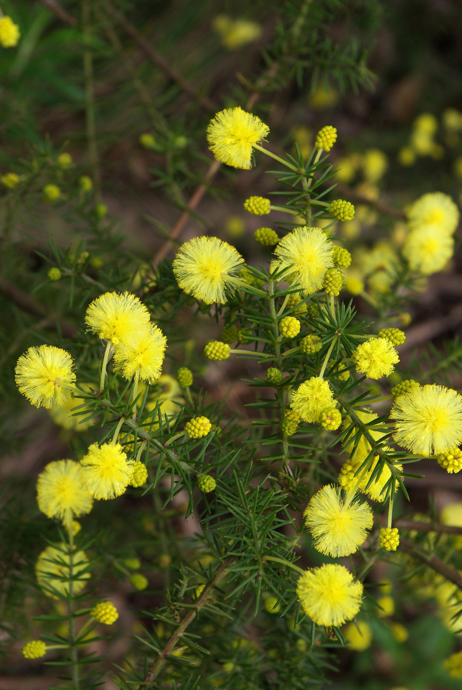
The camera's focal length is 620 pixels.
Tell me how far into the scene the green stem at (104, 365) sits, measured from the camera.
11cm.

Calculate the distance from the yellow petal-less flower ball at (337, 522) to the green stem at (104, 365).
5cm.

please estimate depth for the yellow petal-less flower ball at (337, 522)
11cm.

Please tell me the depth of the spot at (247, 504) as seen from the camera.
11cm.

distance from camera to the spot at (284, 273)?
11cm.

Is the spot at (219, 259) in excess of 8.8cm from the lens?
Yes.

